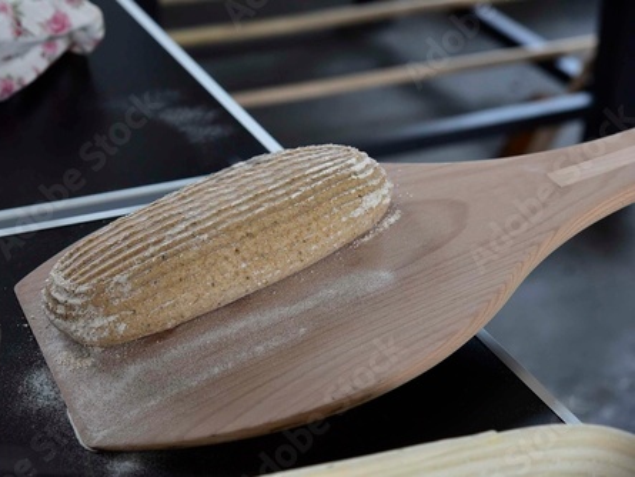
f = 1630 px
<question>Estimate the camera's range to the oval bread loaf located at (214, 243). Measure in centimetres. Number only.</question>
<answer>119.6</answer>
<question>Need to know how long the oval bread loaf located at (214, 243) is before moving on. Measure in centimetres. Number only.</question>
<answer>27.0</answer>
